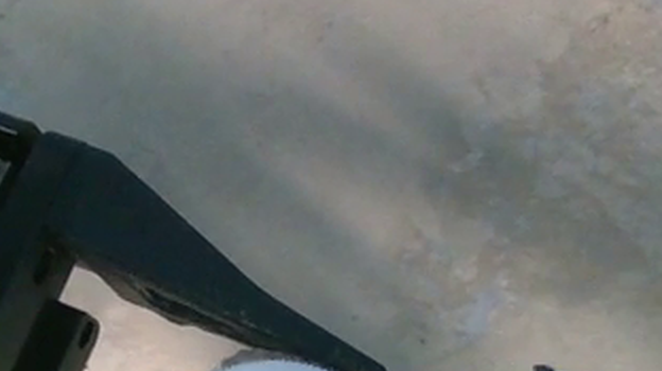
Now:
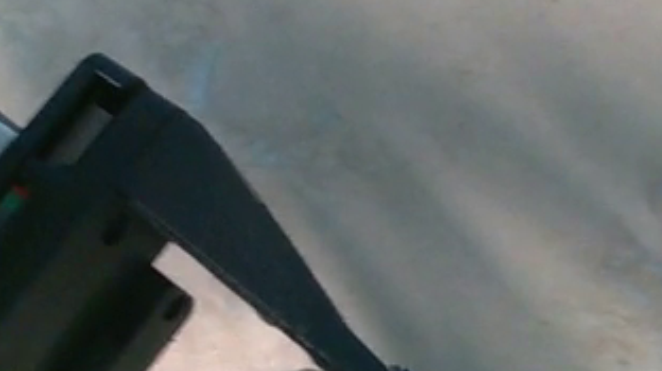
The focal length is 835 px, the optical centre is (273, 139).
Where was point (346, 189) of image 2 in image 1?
hidden
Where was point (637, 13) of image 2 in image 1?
[401, 33]
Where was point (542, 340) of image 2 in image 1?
[353, 332]
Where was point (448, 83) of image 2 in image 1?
[244, 108]
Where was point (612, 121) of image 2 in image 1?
[390, 131]
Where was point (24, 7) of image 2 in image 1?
out of view
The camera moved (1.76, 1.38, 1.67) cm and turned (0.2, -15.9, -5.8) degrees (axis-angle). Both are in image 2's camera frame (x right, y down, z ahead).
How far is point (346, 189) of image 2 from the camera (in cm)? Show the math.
In image 1: hidden, so can't triangulate
Estimated depth ≈ 33.2 cm
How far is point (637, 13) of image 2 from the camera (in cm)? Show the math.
In image 1: (401, 33)
Lens distortion: small
Corrected for the turn = (401, 33) rotated by (-0.2, 15.9, 5.8) degrees = (666, 54)
Shift in y = 54 − 13 = 41 px
Pixels from centre = 54 − 139 = -85 px
Depth = (focal length × move down − pixels from centre × move ahead) ÷ shift = (835 × 1.38 − (-85) × 1.67) ÷ 41 = (1152.3 − (-141.95)) ÷ 41 = 1294.25 ÷ 41 = 31.6 cm
